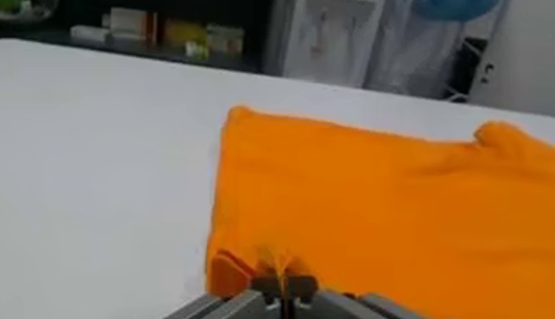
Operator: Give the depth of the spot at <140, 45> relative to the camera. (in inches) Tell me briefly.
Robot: The spot at <140, 45> sits 70.8 inches from the camera.
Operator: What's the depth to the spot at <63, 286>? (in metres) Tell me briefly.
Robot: The spot at <63, 286> has a depth from the camera of 0.299 metres.
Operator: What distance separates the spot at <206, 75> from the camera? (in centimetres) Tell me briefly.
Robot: The spot at <206, 75> sits 68.1 centimetres from the camera.
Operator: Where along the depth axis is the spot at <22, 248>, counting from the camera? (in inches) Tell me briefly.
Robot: Seen from the camera, the spot at <22, 248> lies at a depth of 12.6 inches.
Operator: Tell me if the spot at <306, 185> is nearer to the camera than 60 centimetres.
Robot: Yes.
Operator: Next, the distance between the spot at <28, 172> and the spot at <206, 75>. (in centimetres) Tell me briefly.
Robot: The real-world distance between the spot at <28, 172> and the spot at <206, 75> is approximately 33.1 centimetres.
